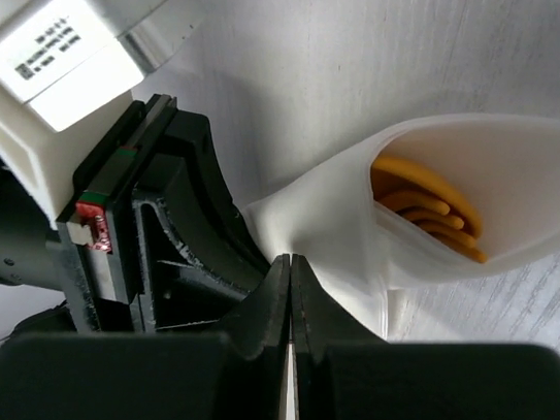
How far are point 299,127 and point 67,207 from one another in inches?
3.39

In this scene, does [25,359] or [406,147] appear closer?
[25,359]

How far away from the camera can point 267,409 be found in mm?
55

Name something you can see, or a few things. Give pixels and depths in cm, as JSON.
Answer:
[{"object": "napkin", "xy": [499, 182], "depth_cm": 10.1}, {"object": "orange utensils", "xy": [429, 208], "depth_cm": 11.2}]

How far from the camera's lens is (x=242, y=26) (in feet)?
0.508

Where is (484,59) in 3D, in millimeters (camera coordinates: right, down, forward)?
(49, -36, 95)

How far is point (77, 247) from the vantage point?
5.30 inches

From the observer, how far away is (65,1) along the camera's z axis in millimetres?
88

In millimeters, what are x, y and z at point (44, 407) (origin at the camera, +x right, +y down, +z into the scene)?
(-18, 15, 31)

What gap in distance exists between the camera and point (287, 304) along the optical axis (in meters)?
0.099

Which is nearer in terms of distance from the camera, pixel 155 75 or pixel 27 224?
pixel 27 224

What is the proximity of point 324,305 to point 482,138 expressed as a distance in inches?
2.27

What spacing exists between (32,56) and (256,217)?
10.1 cm

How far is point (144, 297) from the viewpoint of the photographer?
0.163 m

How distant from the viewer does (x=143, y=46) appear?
3.78 inches

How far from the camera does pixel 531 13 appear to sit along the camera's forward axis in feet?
0.276

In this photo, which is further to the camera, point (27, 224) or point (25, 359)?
point (27, 224)

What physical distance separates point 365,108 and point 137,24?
7.1cm
